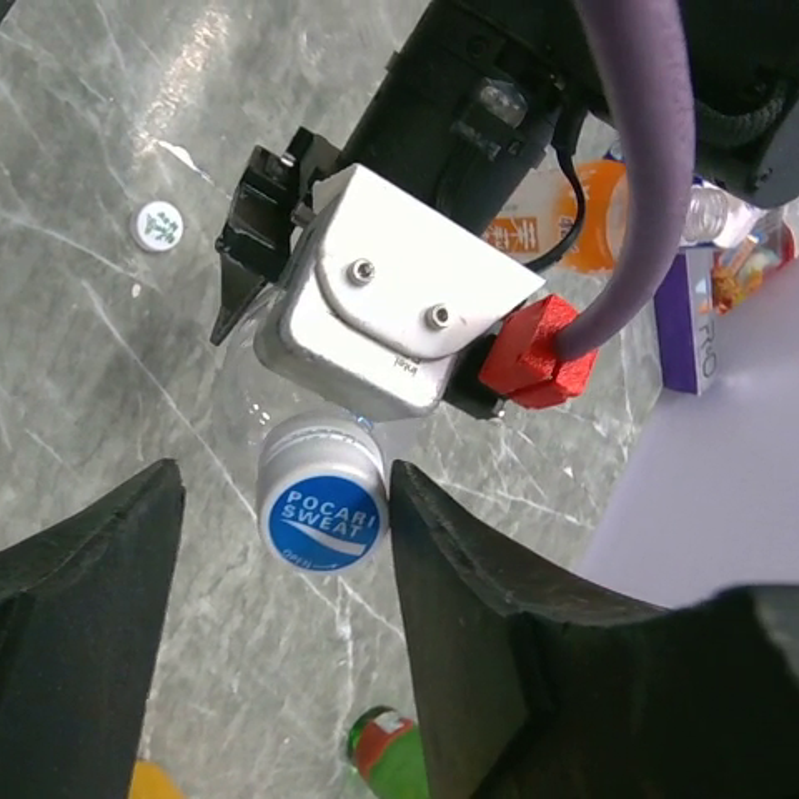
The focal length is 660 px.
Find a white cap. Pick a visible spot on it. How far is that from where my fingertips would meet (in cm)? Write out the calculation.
Where the fingertips would meet: pixel (281, 477), depth ≈ 14.9 cm
White cap: pixel (157, 225), depth ≈ 39.4 cm
Ahead = object depth - fingertip depth = 39.4 - 14.9 = 24.5 cm
Right of the fingertips ≈ -8.4 cm
Down from the fingertips ≈ -12.1 cm
Distance = sqrt(ahead^2 + right^2 + down^2) = sqrt(24.5^2 + (-8.4)^2 + (-12.1)^2) = 28.6 cm
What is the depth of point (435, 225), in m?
0.14
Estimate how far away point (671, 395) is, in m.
0.74
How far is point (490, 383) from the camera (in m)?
0.14
